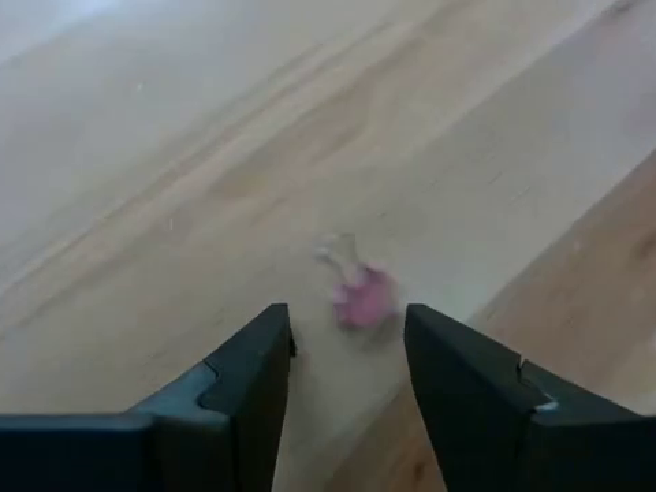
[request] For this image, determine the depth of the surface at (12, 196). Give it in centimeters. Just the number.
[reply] 11.1
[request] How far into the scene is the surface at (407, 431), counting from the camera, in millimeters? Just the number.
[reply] 107
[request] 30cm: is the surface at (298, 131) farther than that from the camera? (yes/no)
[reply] no
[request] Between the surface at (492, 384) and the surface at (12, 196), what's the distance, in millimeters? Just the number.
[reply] 120
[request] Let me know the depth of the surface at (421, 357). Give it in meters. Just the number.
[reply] 0.095
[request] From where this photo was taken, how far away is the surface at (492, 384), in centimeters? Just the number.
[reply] 6.7
